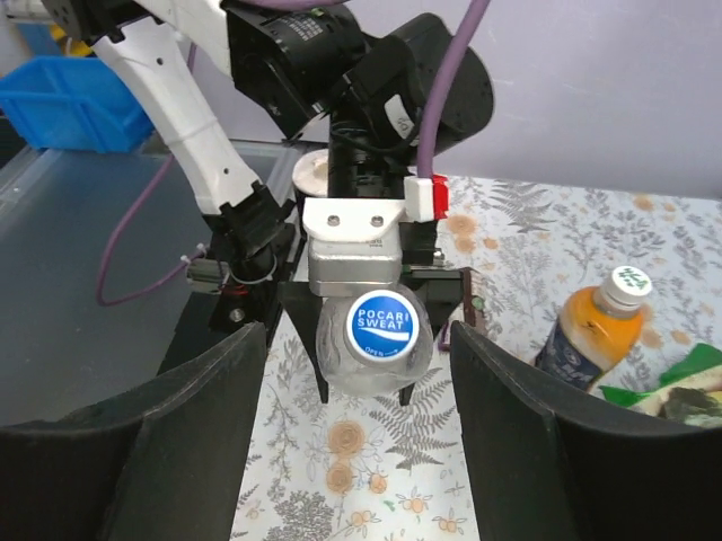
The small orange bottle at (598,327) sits 27.5 centimeters from the gripper's fingertips.
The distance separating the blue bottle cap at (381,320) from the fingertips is 2.6 centimeters.
